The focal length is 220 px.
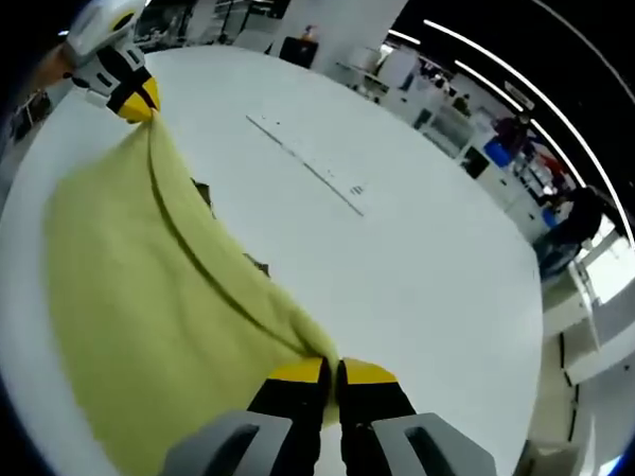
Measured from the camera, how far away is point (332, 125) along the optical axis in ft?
1.418

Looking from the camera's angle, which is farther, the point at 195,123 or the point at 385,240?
the point at 195,123

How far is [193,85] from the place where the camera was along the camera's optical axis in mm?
414

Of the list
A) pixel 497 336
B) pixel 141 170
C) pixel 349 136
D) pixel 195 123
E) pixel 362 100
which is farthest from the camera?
pixel 362 100

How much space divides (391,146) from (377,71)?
6.833ft

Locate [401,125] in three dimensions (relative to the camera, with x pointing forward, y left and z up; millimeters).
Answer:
(663, -280, 390)

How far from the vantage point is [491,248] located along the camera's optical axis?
365 mm

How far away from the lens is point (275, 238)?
208mm

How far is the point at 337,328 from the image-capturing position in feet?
0.561

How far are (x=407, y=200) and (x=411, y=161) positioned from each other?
0.604 ft

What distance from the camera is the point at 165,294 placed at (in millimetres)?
123

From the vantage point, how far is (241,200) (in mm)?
223

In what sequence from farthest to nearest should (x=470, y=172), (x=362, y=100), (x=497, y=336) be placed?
(x=470, y=172) > (x=362, y=100) > (x=497, y=336)

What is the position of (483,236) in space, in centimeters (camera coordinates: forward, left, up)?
(37.9, -34.8, 0.9)

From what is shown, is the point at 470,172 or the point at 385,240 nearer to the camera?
the point at 385,240

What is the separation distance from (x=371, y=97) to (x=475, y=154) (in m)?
1.465

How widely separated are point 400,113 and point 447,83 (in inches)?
110.88

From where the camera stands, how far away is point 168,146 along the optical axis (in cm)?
17.1

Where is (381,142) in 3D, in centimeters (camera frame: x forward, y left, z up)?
(46.5, -14.2, 21.9)

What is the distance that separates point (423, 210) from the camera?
1.107 feet

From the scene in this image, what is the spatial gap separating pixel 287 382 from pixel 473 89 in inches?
268.61

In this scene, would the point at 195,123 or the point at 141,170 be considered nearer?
the point at 141,170

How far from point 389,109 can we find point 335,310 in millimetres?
2216
